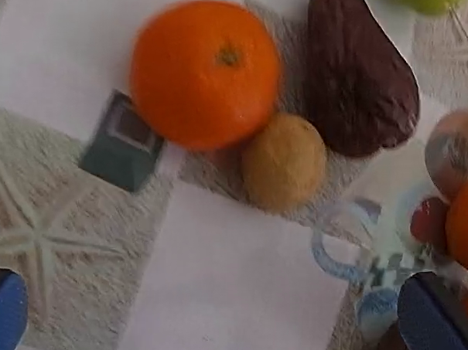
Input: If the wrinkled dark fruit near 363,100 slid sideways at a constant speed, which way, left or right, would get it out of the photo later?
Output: Left
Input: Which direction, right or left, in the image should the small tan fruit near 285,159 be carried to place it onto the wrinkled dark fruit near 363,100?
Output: Right
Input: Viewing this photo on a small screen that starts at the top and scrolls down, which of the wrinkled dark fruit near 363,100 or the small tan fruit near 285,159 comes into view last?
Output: The small tan fruit
